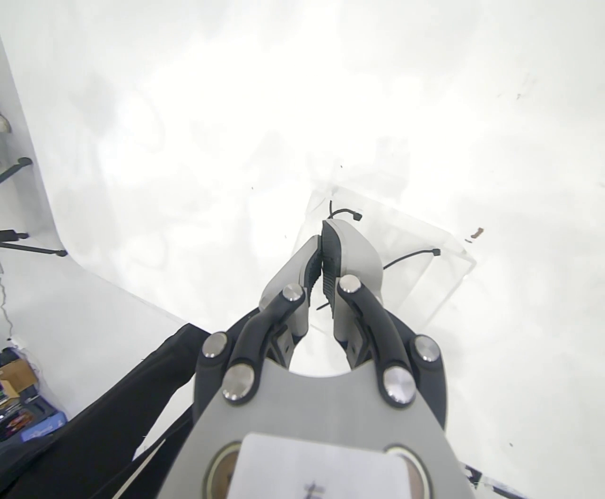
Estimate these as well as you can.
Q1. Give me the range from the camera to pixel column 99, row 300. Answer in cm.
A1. The distance from the camera to pixel column 99, row 300 is 163 cm.

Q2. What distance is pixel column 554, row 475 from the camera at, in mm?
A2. In this image, the depth of pixel column 554, row 475 is roughly 169 mm.

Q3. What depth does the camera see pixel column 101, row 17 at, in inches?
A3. From where the picture was taken, pixel column 101, row 17 is about 7 in away.

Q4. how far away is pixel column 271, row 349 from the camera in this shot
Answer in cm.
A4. Pixel column 271, row 349 has a depth from the camera of 7 cm.

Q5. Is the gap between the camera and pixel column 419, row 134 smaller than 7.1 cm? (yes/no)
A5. No.

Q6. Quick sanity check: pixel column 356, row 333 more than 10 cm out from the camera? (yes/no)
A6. No.

